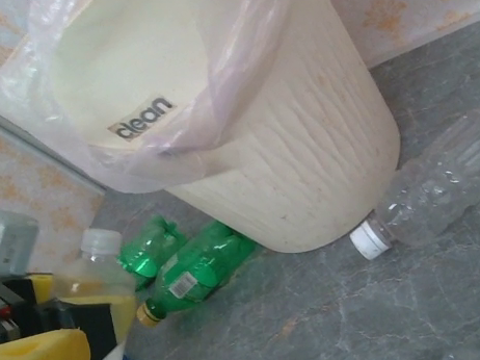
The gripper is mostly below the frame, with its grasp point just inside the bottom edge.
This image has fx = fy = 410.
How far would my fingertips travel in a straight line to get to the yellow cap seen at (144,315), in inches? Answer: 17.3 inches
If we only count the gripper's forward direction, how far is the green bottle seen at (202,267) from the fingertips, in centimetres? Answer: 31.2 centimetres
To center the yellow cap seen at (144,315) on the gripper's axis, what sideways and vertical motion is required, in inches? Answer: 7.0 inches left, 10.4 inches down
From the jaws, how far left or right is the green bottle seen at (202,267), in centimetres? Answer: 10.4 centimetres left
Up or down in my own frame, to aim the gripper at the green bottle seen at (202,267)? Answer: down
